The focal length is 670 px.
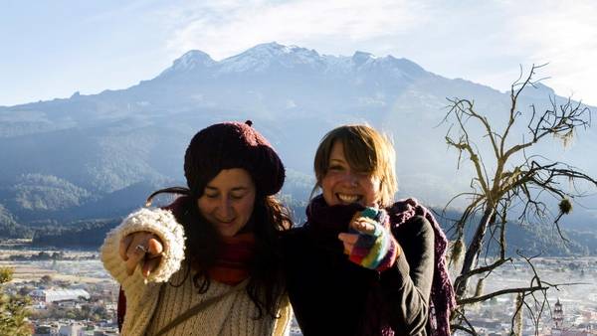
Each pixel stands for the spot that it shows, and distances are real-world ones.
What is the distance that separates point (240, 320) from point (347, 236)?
817 millimetres

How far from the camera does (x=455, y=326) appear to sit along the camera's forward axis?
338cm

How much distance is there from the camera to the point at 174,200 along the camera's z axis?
249 cm

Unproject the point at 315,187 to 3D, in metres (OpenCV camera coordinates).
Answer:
(0.06, 0.07, 2.40)

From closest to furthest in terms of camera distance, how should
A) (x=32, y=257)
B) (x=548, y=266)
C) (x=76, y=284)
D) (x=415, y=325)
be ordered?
(x=415, y=325), (x=548, y=266), (x=76, y=284), (x=32, y=257)

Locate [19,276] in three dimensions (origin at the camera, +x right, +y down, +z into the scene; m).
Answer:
(-17.52, 6.84, 41.81)

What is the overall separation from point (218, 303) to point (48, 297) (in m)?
38.4

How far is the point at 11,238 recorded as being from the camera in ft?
210

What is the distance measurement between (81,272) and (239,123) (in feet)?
148

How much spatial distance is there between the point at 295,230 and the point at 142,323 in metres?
0.63

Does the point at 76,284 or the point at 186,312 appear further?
the point at 76,284

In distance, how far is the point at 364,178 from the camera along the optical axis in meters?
2.20

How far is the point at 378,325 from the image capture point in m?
2.05

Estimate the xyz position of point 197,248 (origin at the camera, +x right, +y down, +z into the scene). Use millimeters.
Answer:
(-357, 283, 2352)

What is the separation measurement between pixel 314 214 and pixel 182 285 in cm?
57

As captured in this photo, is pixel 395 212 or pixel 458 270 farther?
pixel 458 270

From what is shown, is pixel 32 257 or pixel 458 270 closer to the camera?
pixel 458 270

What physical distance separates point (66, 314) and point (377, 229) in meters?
32.8

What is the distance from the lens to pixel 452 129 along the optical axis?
14.0ft

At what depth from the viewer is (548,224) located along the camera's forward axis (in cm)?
434

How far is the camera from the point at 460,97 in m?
4.10

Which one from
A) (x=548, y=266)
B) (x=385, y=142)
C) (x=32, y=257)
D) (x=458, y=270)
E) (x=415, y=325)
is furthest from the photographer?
(x=32, y=257)

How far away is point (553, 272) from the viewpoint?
27.4ft
